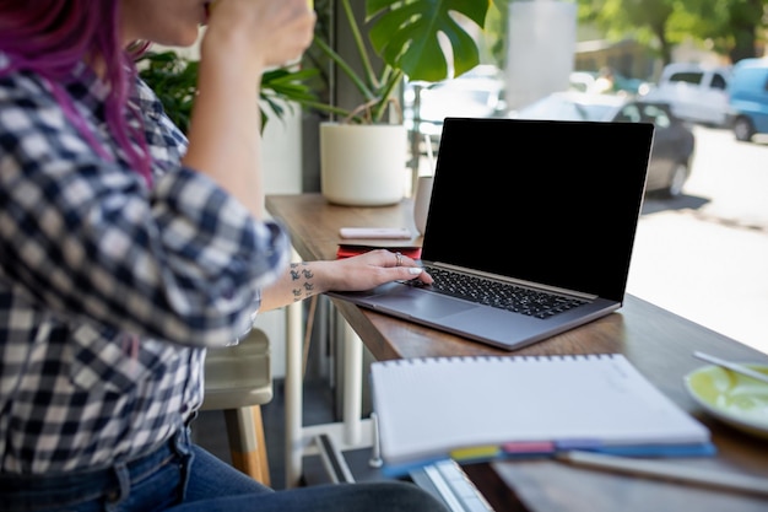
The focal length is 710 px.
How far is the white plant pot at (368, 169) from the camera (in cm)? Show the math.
Opposite edges: (320, 163), (406, 163)
Real size: about 20.5 cm
Size in pixels = 406 - 320 = 86 px
Depth = focal length * real size / size in pixels = 710 * 20.5 / 86 = 169.2 cm
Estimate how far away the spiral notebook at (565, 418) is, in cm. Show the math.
Opposite edges: (378, 449), (708, 429)
Real size: about 27.3 cm
Size in pixels = sqrt((708 - 378)^2 + (449 - 429)^2) = 331 px
Depth = focal length * real size / size in pixels = 710 * 27.3 / 331 = 58.6 cm
